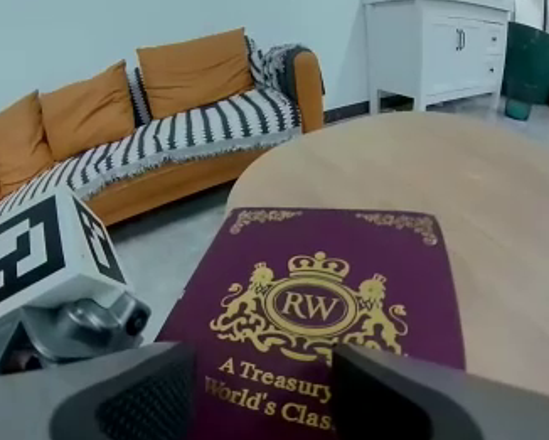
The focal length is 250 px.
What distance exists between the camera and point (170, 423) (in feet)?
0.22

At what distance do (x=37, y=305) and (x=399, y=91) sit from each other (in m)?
1.80

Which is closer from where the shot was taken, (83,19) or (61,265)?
(61,265)

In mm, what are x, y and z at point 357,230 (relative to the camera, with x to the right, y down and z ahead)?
(48, 6, 142)

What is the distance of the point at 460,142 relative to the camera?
12.86 inches

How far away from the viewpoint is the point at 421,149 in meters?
0.33

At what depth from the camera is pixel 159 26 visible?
1.06 meters

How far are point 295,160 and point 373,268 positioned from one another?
255mm

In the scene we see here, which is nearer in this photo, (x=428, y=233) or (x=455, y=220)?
(x=428, y=233)

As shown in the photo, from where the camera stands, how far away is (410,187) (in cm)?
26.4

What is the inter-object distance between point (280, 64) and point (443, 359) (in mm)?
1018

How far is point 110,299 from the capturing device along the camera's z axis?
0.12 m

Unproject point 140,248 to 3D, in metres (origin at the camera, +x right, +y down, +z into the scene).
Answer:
(-0.558, 0.119, 0.977)

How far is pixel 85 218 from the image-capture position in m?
0.13

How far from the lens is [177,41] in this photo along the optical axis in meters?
1.14

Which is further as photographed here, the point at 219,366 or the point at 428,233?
the point at 428,233

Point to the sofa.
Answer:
[133,117]

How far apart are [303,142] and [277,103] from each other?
0.61 meters
